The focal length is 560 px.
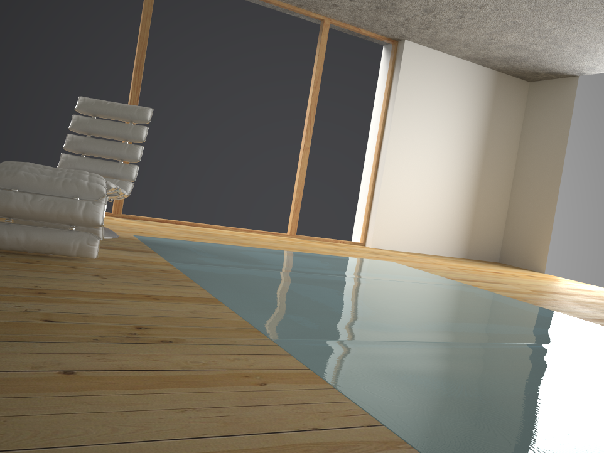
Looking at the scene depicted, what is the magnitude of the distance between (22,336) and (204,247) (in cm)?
256

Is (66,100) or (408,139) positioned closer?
(66,100)

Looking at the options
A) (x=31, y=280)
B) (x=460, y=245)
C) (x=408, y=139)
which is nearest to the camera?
(x=31, y=280)

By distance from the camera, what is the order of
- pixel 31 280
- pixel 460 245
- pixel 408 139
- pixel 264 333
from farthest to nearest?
pixel 460 245 > pixel 408 139 > pixel 31 280 > pixel 264 333

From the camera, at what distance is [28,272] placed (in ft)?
7.72

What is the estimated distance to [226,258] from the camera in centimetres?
373

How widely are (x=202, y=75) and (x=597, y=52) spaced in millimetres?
4097

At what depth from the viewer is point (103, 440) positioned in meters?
1.05

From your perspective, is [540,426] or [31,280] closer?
[540,426]

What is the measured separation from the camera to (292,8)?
583cm

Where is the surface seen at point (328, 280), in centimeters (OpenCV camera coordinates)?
(17, 33, 348)

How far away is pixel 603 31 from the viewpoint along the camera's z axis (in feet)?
16.8

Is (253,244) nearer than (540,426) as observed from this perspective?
No

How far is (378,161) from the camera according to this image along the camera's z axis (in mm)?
6561

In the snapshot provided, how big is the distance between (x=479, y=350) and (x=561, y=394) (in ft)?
1.48

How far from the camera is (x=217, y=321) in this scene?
2.05 metres

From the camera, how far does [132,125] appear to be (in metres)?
4.15

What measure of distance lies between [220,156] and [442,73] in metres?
2.94

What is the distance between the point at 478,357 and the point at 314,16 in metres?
4.77

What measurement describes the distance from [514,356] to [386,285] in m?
1.46

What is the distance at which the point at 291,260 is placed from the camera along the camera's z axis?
4.18 m

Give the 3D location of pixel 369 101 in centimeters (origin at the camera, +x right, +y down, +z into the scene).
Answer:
(79, -146, 643)

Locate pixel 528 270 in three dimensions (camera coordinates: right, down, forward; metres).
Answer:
(2.85, 0.55, 6.98)
